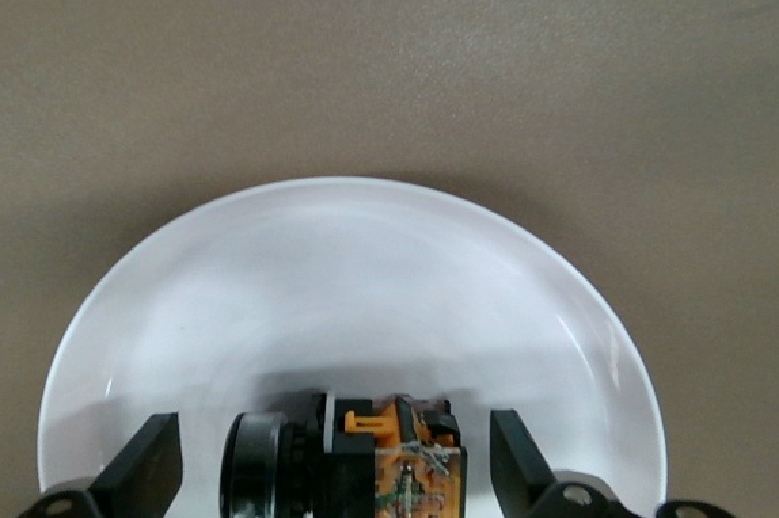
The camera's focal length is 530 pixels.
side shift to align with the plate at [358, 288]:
8 mm to the right.
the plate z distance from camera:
159 mm.
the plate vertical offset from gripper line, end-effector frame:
42 mm up.
